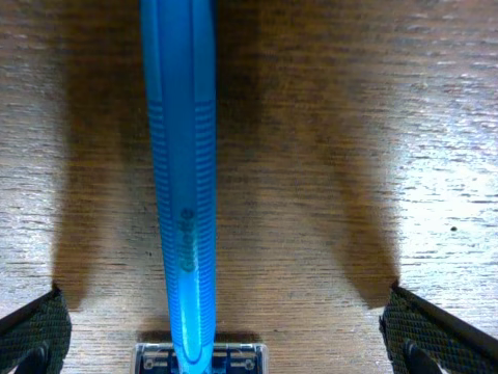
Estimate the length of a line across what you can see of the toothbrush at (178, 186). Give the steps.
True span ≈ 1.0 cm
Edge pixels: (155, 187), (215, 186)
Apparent span = sqrt((215 - 155)^2 + (187 - 186)^2) = 60 px
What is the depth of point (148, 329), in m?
0.106
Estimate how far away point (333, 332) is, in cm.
10.8
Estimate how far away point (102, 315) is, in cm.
10.1
